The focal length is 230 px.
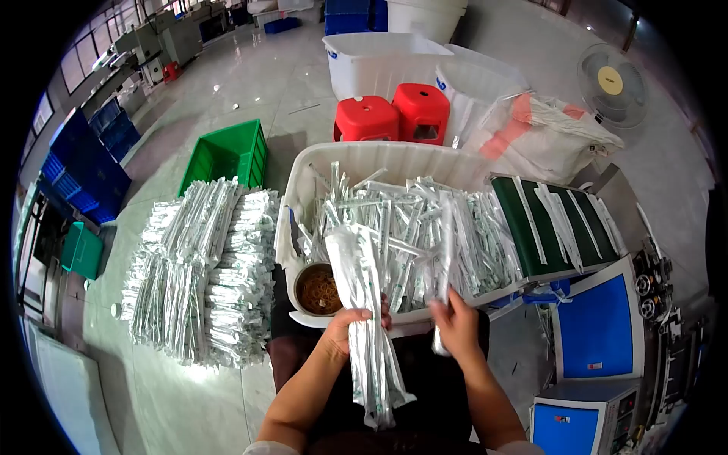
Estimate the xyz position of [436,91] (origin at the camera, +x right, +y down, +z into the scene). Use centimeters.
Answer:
(35.1, -79.1, 100.0)

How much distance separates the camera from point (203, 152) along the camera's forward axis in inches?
39.67

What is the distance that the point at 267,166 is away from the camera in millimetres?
1135

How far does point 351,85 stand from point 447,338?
141.2cm

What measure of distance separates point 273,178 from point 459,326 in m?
1.124

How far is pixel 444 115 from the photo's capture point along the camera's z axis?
1026 millimetres

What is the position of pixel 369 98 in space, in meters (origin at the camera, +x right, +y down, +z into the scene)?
(-0.001, -0.692, 0.964)

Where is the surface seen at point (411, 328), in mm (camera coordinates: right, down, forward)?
(169, 341, 880)

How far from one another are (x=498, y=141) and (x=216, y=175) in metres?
1.477

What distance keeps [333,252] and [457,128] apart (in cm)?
108.6

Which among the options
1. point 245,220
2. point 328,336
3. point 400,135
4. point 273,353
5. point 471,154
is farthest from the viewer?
point 400,135

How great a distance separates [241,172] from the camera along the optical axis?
1090 mm

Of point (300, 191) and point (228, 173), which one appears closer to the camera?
point (300, 191)

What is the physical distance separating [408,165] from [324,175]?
0.935 ft

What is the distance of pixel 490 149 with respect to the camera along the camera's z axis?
32.80 inches

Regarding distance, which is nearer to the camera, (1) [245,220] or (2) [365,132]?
(1) [245,220]

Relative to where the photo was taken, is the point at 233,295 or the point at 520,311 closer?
the point at 233,295

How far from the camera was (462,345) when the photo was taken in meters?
0.300

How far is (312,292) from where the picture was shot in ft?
1.843

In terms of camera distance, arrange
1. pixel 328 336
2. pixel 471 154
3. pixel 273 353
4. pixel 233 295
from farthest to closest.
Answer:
pixel 471 154, pixel 233 295, pixel 273 353, pixel 328 336

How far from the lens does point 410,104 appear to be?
98.4 centimetres

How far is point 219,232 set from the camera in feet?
1.838

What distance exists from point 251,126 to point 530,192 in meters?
1.270
